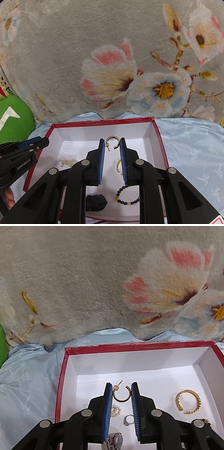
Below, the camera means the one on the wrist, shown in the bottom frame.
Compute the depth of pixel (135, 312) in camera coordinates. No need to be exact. 12 inches
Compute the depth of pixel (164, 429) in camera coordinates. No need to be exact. 2 inches
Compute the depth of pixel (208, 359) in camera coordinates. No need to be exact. 11 inches
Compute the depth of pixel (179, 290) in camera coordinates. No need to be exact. 10 inches
